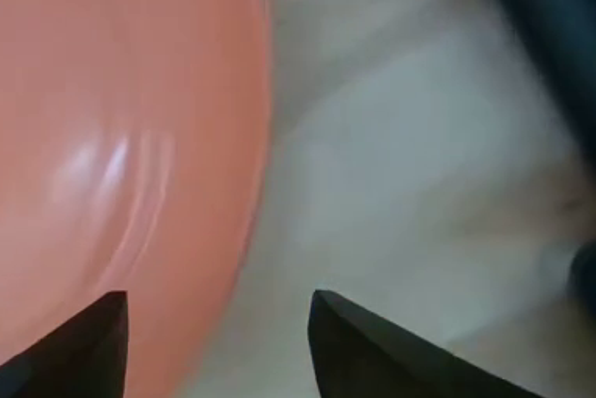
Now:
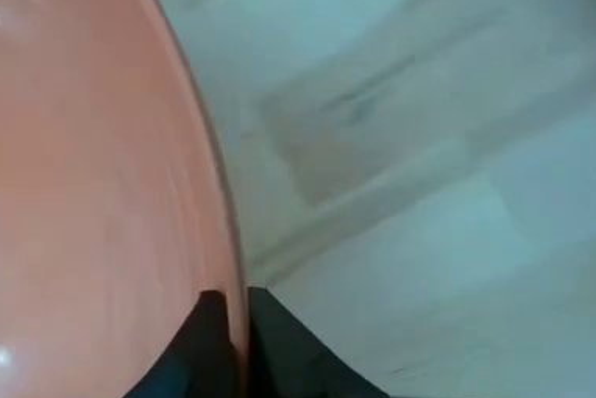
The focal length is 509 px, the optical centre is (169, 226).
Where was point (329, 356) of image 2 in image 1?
on the gripper
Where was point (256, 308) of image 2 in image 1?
on the gripper
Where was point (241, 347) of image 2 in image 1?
on the gripper
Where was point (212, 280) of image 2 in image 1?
moved
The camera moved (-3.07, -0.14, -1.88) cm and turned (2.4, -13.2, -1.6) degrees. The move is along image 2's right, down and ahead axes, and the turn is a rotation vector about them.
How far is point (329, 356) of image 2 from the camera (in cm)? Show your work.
Match in image 1: it moves with the camera, so can't triangulate
Depth ≈ 7.4 cm
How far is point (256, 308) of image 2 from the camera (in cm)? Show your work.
Match in image 1: it moves with the camera, so can't triangulate
Depth ≈ 9.3 cm
